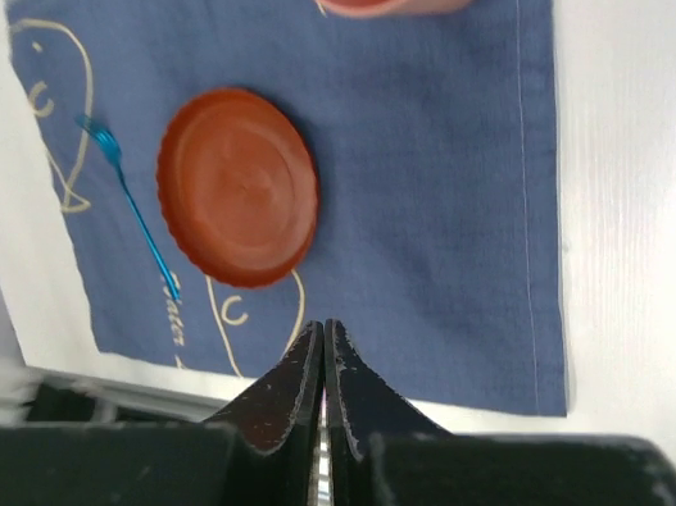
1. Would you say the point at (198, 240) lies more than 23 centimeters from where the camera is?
Yes
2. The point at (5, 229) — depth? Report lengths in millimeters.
665
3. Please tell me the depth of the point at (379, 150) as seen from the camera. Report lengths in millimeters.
384
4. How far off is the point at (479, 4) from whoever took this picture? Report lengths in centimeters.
32.4
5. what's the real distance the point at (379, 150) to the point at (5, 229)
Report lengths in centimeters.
55.5
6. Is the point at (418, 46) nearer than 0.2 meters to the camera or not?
No
